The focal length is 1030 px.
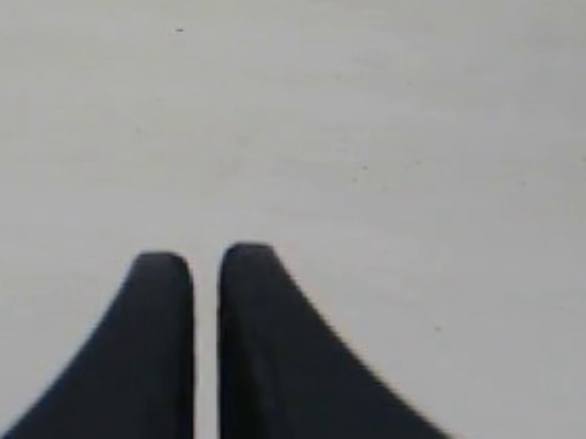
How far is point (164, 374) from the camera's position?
87mm

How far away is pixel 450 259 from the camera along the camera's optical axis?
1.399ft

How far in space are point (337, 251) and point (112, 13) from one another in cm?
19.3

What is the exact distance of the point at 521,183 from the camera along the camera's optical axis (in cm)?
47.4

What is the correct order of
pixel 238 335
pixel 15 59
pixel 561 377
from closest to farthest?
pixel 238 335
pixel 561 377
pixel 15 59

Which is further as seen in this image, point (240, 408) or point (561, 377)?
point (561, 377)

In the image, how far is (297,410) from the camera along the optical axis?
0.082 meters

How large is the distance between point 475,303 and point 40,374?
0.544 ft

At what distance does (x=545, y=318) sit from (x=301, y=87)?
16.0 cm

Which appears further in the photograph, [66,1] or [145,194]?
[66,1]

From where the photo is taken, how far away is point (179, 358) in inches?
3.61

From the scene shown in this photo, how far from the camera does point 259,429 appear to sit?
0.083 m

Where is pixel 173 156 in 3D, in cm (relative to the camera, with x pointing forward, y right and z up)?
(44.3, -5.1, 2.7)

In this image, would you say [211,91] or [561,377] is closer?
[561,377]

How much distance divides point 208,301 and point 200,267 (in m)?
0.016

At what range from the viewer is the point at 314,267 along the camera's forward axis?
1.334ft

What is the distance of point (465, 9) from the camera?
0.590 meters

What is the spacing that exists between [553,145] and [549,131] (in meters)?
0.012

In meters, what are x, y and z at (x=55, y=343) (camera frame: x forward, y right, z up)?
(0.356, -0.081, -0.042)

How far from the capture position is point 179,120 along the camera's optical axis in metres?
0.463

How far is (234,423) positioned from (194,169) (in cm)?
34.1

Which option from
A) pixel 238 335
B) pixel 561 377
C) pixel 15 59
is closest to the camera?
pixel 238 335

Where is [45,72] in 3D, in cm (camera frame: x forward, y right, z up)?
(47.2, -11.5, 6.8)
